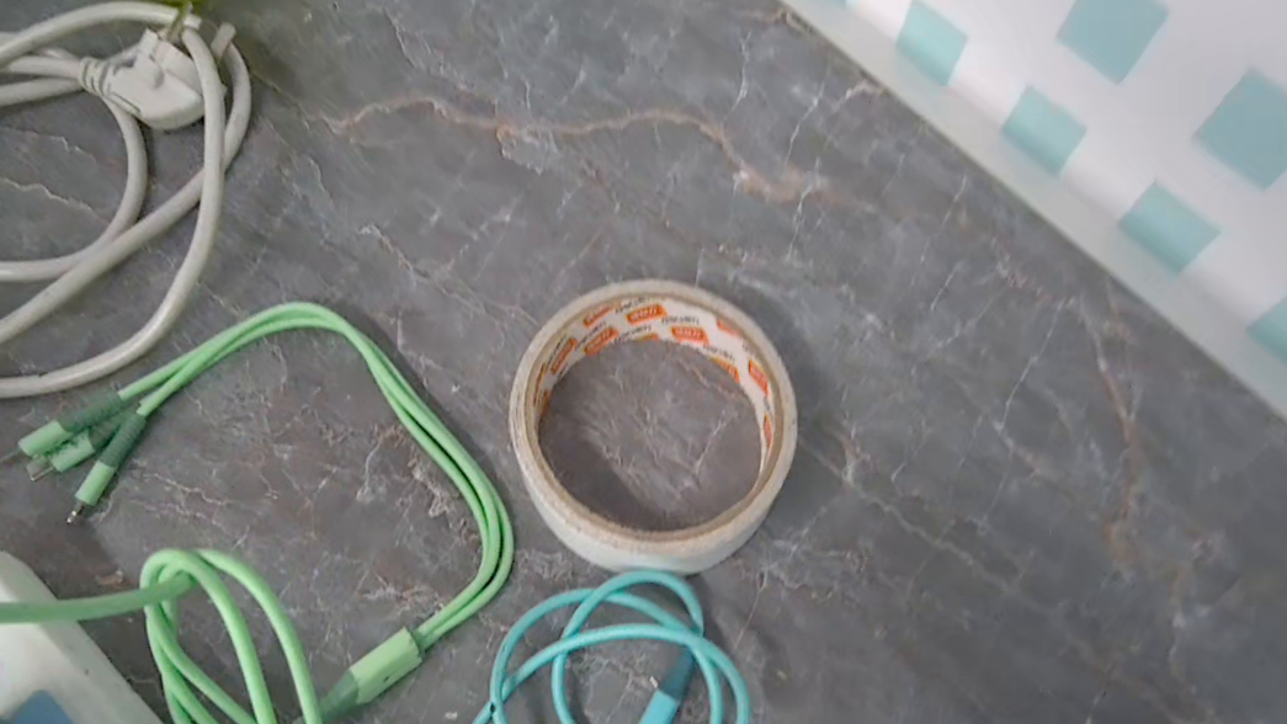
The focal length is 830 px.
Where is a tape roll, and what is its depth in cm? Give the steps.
Position in the image: (668, 312)
Edge pixels: (644, 567), (661, 280)
Span in pixels = sqrt((661 - 644)^2 + (567 - 280)^2) = 288 px
Real span: about 9.2 cm
Distance from the camera = focal length * real span / span in pixels = 830 * 9.2 / 288 = 26.5 cm
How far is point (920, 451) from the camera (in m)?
0.283
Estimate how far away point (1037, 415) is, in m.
0.287
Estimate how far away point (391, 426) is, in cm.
29.0
